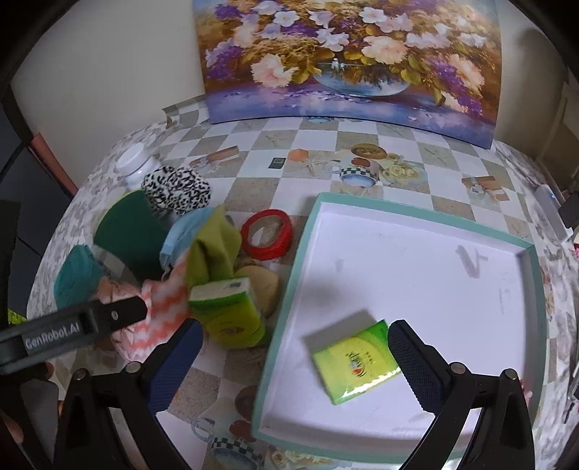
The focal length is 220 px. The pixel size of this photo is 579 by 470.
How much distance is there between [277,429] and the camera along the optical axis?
0.145m

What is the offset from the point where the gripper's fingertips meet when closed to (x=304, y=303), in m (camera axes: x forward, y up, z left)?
(0.066, -0.007, -0.009)

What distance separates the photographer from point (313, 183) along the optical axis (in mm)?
266

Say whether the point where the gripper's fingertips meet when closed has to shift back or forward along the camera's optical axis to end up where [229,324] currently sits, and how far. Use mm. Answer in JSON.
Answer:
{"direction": "forward", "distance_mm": 26}

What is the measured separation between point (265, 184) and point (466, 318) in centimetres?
28.1

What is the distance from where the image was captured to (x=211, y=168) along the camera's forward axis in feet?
1.035

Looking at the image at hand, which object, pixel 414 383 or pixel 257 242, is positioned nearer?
pixel 414 383

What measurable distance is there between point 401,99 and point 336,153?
0.176 meters

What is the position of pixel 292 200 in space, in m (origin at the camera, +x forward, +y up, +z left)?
(0.258, 0.064, 0.001)

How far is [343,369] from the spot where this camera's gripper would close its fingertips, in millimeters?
60

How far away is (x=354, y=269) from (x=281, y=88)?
347mm

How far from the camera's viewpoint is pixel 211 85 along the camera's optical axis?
13.00 inches

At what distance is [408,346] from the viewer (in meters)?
0.081

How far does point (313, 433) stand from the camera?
14.0 cm

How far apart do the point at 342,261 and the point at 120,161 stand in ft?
1.003

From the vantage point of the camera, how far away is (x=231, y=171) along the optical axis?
30.2 centimetres

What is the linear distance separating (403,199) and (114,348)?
0.404 metres

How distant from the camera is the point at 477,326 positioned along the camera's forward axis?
156mm

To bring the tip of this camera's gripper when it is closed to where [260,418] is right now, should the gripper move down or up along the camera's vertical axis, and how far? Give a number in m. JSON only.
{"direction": "down", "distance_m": 0.090}

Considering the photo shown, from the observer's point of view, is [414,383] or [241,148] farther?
[241,148]

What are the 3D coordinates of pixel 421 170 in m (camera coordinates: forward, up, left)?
(0.258, 0.118, -0.180)

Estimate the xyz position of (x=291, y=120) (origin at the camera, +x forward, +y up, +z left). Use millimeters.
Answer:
(352, 243, 4)

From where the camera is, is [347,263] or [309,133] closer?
[347,263]

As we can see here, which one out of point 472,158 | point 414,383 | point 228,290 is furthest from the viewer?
point 472,158

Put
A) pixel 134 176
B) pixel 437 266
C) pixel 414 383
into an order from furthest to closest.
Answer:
pixel 134 176 > pixel 437 266 > pixel 414 383

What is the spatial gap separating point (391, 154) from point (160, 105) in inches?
24.59

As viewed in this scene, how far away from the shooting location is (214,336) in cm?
16.4
